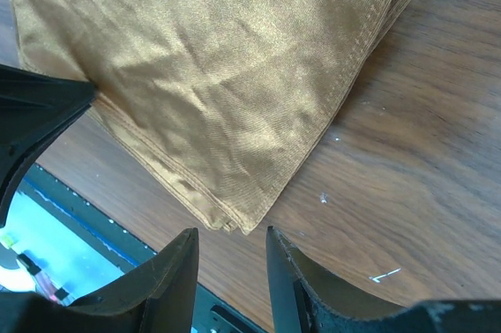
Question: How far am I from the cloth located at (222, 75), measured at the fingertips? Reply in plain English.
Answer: The cloth sits 9.4 cm from the gripper's fingertips.

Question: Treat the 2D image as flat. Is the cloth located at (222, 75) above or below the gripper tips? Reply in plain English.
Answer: The cloth located at (222, 75) appears above the gripper tips in the 2D image.

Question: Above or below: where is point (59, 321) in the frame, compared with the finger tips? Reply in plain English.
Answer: In the frame, point (59, 321) is below the finger tips.

